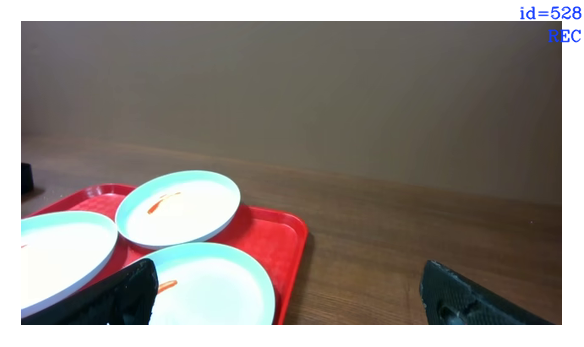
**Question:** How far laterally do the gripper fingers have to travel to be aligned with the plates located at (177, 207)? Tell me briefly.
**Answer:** 181 millimeters left, approximately.

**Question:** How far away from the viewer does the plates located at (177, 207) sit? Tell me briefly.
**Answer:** 441 millimeters.

